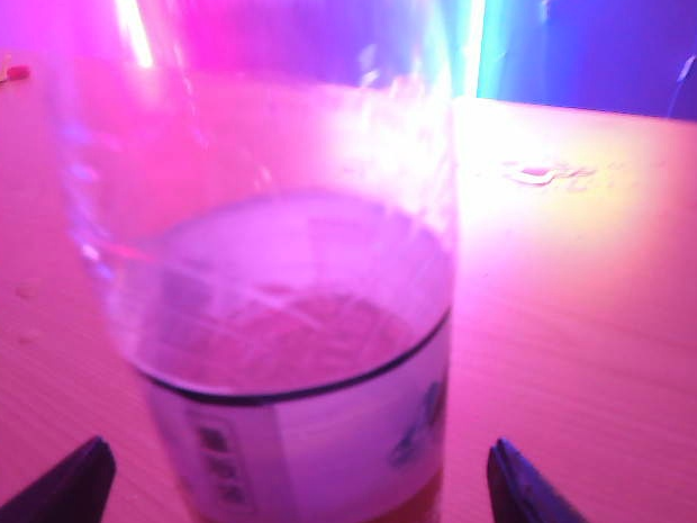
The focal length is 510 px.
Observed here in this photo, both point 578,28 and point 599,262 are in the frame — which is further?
point 578,28

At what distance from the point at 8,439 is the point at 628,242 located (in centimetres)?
35.8

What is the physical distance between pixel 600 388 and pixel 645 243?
0.466 ft

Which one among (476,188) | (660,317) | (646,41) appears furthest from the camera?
(646,41)

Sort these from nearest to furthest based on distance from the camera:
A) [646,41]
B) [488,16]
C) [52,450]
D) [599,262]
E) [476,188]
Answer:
[52,450]
[599,262]
[476,188]
[646,41]
[488,16]

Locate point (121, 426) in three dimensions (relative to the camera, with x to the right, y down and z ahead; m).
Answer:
(-0.100, 0.073, 0.227)

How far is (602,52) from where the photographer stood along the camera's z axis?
4.947 ft

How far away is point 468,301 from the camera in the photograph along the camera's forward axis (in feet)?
0.943

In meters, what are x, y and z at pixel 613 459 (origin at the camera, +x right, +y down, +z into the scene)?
(0.103, 0.077, 0.201)

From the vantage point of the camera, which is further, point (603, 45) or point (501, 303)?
point (603, 45)

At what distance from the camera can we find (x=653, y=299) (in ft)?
0.922

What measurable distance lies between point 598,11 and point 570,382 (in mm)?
1578

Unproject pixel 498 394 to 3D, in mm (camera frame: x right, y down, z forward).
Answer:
(67, 60, 231)

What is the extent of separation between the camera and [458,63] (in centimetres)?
172.8

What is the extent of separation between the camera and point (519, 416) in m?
0.220

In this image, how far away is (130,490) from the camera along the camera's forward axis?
20.0 centimetres

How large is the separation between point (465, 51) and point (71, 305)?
5.452 ft

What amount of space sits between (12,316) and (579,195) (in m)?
0.389

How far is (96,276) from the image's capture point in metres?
0.323

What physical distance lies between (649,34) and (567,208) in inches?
54.94

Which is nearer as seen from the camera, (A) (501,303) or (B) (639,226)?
(A) (501,303)

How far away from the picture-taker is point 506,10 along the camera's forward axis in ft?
5.180

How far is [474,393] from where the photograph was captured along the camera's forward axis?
0.232 meters
